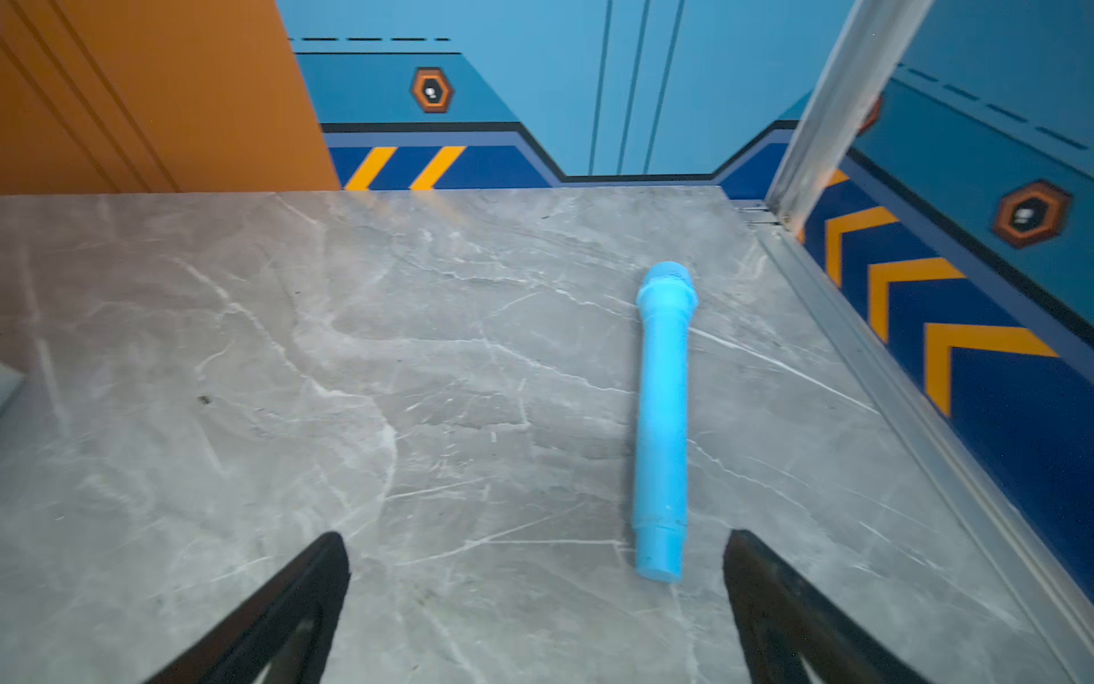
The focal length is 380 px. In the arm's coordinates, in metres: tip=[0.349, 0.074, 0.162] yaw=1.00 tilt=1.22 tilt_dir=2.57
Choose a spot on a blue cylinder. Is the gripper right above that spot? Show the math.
Blue cylinder: pixel (666, 295)
Where the gripper would land: (531, 637)
Gap right in the image ≈ 0.113 m
Gap up in the image ≈ 0.206 m
Image right, in the arm's axes = (cos(yaw), sin(yaw)) = (cos(1.00), sin(1.00)) = (0.540, 0.841)
Image up, in the arm's axes = (-sin(yaw), cos(yaw)) = (-0.841, 0.540)
Move = gap right × image right + gap up × image up = 0.113 × (0.540, 0.841) + 0.206 × (-0.841, 0.540) = (-0.112, 0.206) m
Goal = tip + move = (0.349, 0.074) + (-0.112, 0.206) = (0.237, 0.280) m
Length of the move = √((-0.112)² + 0.206²) = 0.234 m
Lined up (within 0.02 m)? 0.234 ≥ 0.02, so no
